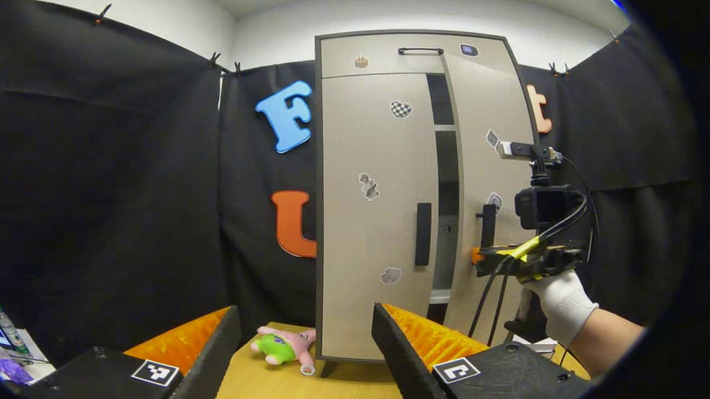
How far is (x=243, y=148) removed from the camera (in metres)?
0.984

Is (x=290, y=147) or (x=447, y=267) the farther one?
(x=290, y=147)

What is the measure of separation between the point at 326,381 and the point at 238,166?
0.955 m

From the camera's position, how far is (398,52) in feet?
1.727

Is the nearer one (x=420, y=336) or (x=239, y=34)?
(x=420, y=336)

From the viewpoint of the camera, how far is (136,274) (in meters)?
0.569

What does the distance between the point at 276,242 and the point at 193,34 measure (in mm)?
1414

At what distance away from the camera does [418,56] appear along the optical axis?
52.2cm

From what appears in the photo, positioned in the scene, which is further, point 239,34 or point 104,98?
point 239,34

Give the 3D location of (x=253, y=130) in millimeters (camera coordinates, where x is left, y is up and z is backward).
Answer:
(409, 327, -986)

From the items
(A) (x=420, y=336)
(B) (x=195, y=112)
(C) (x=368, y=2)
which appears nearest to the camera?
(A) (x=420, y=336)

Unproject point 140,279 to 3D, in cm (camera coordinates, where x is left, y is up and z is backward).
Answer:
(65.0, -29.4, -58.1)

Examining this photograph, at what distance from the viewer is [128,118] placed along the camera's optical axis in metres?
0.545

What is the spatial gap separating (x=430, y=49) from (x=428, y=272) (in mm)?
574

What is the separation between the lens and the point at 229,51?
1.337 metres

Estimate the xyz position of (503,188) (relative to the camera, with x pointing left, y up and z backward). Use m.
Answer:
(-0.334, 0.026, -0.522)

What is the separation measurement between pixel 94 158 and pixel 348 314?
0.832m

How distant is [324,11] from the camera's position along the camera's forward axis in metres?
1.285

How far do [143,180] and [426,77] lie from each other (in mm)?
863

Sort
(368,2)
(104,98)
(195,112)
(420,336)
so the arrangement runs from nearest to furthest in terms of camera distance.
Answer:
(420,336), (104,98), (195,112), (368,2)

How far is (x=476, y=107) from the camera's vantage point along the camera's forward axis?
0.520 meters

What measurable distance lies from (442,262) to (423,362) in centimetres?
49.0

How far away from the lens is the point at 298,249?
3.251 ft
